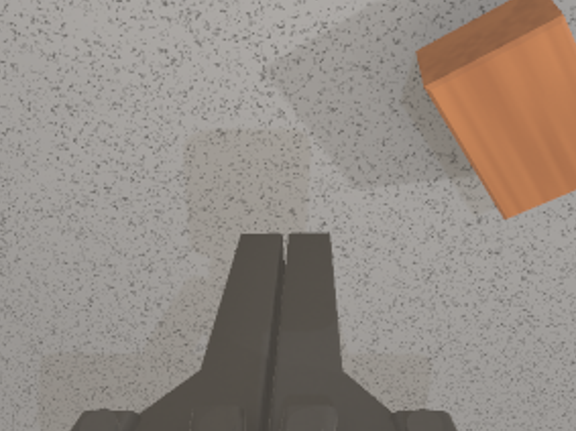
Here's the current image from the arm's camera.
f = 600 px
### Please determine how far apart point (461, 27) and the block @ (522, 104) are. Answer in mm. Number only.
29

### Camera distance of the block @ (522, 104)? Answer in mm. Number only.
150

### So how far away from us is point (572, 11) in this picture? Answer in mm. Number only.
156

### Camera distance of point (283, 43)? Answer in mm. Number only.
170

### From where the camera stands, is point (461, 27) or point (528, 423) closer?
point (461, 27)

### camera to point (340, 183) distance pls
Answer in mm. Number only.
202

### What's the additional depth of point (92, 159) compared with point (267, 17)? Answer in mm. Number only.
38

